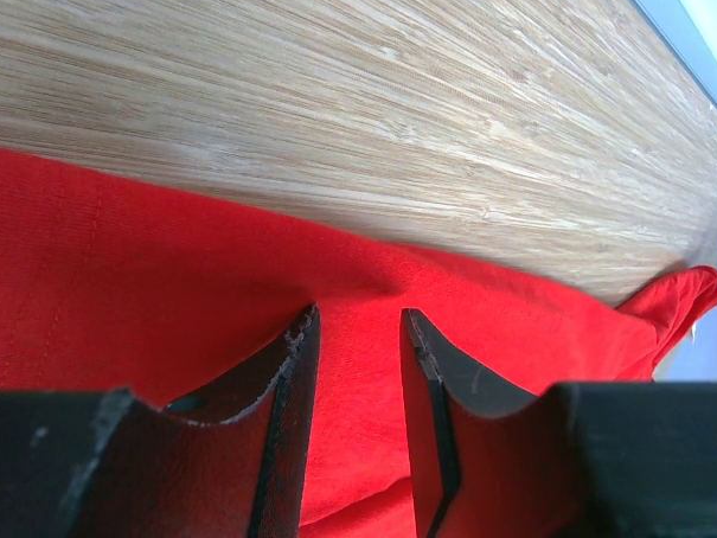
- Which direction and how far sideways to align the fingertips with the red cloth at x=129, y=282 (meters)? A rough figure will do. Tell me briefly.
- 0.05 m left, approximately.
